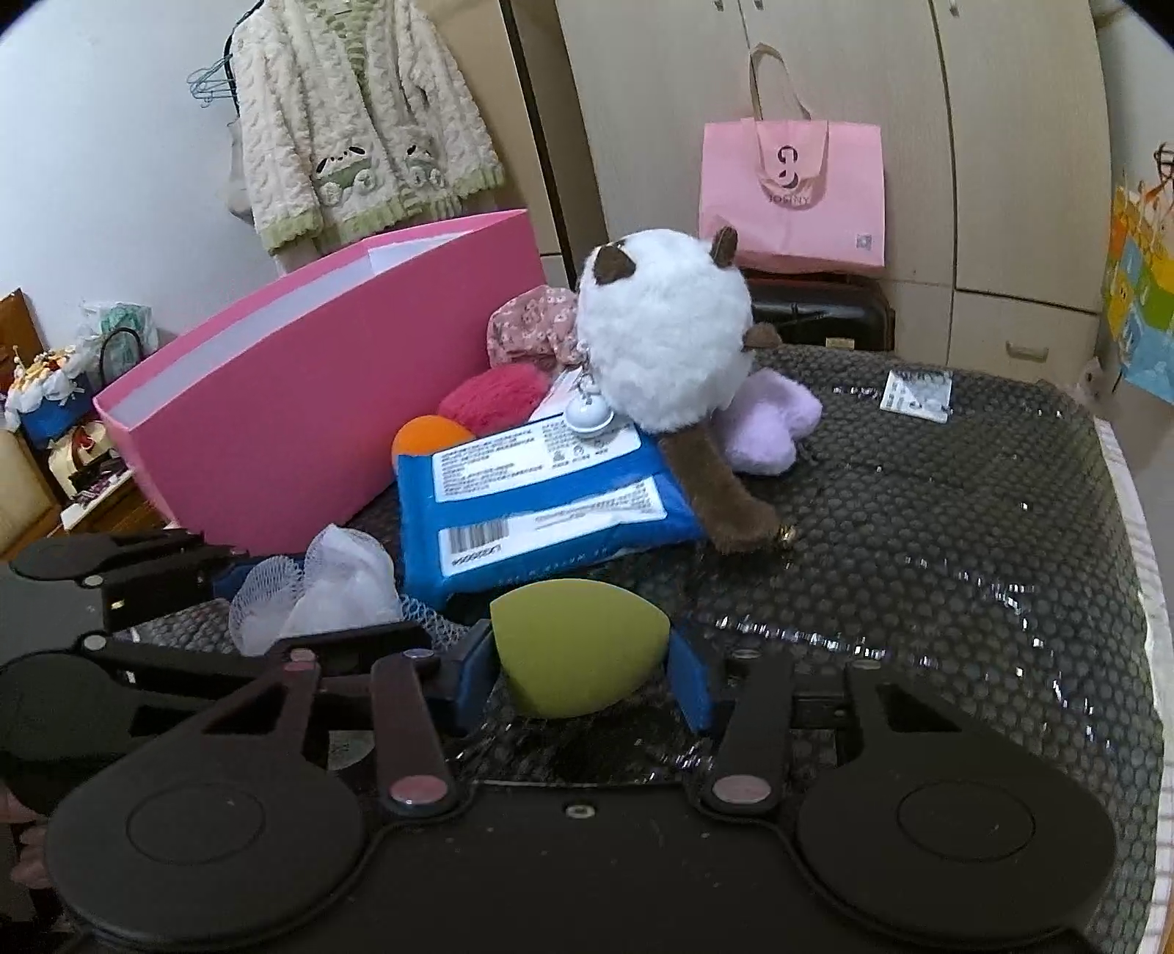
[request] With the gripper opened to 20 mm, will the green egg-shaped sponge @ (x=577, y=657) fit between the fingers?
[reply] No
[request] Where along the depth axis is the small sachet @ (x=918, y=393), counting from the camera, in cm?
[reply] 26.0 cm
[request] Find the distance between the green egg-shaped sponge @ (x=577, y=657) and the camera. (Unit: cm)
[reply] 12.8 cm
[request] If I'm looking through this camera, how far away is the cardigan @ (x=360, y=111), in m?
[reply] 0.793 m
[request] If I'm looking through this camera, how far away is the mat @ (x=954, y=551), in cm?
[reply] 17.4 cm
